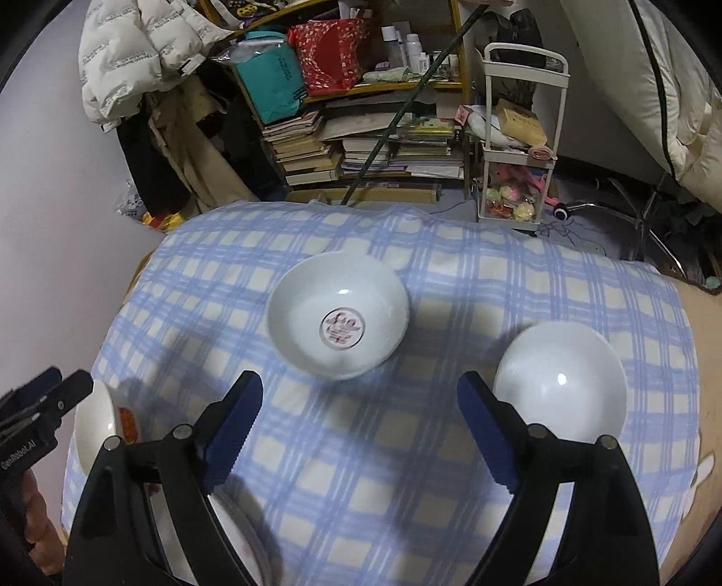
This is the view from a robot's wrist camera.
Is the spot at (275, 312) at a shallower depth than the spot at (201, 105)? yep
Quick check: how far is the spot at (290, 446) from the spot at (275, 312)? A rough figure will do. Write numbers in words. eleven centimetres
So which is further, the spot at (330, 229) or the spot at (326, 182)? the spot at (326, 182)
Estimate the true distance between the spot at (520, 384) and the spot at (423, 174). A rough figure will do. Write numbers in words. eighty-one centimetres
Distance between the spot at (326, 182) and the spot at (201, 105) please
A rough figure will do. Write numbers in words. fifty-six centimetres
